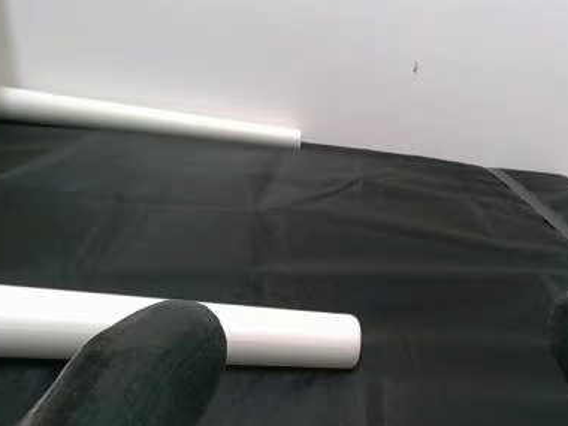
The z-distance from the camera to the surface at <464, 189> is 603 mm.
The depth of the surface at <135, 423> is 65 mm.
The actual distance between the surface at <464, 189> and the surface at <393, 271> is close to 262 mm.
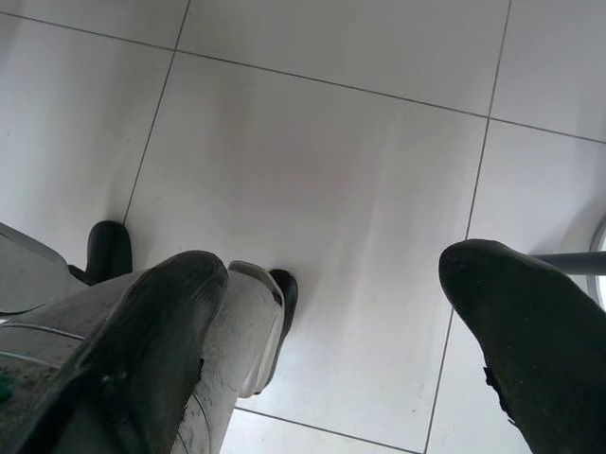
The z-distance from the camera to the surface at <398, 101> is 664 mm.
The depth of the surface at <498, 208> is 642 mm.
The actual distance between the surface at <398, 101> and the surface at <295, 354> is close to 463 mm.
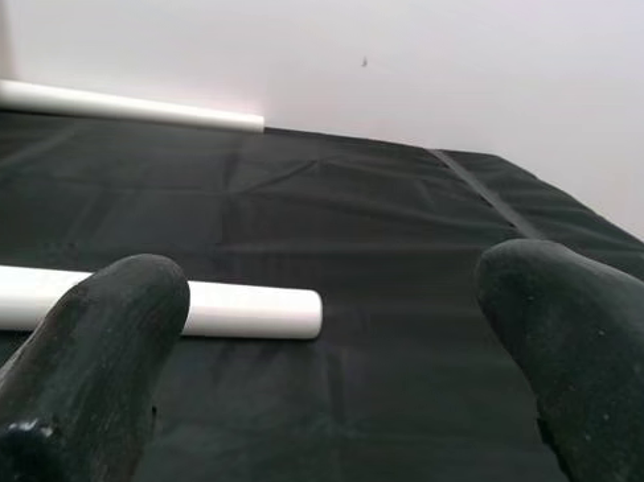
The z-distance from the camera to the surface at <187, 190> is 435 mm.
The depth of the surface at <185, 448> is 197 mm.
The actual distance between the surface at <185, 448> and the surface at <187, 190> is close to 272 mm.
